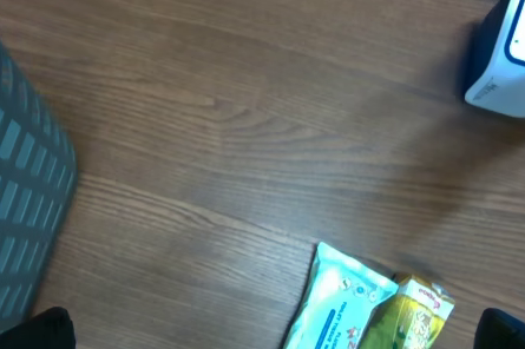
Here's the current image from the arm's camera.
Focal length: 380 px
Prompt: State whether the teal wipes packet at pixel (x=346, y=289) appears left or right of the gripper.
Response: Right

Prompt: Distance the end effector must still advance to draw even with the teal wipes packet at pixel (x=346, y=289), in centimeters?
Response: About 22.4 cm

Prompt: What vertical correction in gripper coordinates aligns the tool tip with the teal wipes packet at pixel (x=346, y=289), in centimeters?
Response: Down 17.4 cm

